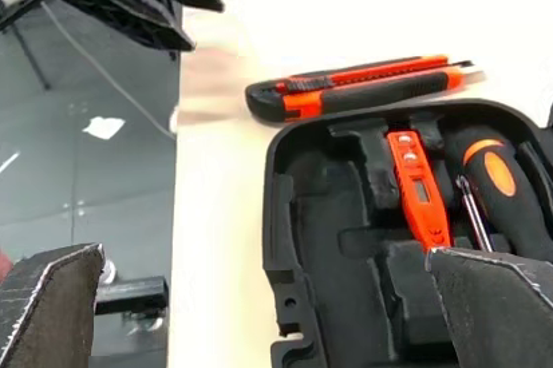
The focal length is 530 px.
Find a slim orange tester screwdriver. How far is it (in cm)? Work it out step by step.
Pixel: (415, 186)
Opposite edges: (400, 195), (436, 184)
Span in pixels = √((436 − 400)² + (195 − 184)²) = 38 px
Physical span ≈ 1.9 cm
Distance = focal length × physical span ÷ span in pixels = 530 × 1.9 ÷ 38 = 26.5 cm
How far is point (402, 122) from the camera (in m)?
0.293
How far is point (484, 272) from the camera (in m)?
0.082
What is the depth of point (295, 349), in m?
0.207
